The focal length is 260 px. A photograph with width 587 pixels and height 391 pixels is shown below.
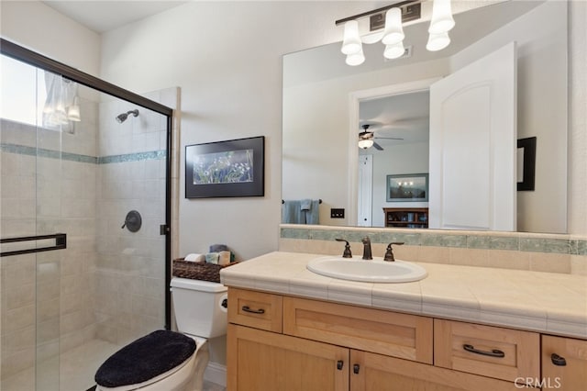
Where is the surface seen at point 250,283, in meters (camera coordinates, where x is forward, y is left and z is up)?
(1.09, 0.18, -0.36)

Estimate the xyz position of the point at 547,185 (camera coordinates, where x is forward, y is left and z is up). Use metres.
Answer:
(1.13, -1.10, 0.04)

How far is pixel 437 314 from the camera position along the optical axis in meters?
0.81

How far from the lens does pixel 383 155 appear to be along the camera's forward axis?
1432 mm

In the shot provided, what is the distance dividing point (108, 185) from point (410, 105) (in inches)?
91.9

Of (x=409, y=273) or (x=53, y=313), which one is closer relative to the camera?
(x=409, y=273)

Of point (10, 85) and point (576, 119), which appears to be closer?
point (576, 119)

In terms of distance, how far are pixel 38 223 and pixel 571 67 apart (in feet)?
9.36

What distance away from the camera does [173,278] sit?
1633mm

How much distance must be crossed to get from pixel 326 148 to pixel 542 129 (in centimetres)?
99

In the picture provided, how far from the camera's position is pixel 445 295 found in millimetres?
832

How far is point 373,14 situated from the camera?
4.62 feet

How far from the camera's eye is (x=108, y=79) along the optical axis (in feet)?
7.70

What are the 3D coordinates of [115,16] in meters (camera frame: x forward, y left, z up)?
(2.16, 1.47, 1.47)

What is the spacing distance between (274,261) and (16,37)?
2.39 metres

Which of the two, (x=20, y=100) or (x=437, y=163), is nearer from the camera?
(x=437, y=163)

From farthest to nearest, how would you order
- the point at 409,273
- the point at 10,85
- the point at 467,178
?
the point at 10,85
the point at 467,178
the point at 409,273

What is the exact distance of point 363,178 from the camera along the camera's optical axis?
148 centimetres

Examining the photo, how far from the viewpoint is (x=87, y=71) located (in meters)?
2.33

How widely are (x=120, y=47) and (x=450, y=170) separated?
2.76 meters

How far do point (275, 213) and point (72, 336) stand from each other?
191 centimetres

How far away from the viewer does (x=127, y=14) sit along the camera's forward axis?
213 centimetres

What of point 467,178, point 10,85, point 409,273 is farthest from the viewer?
point 10,85
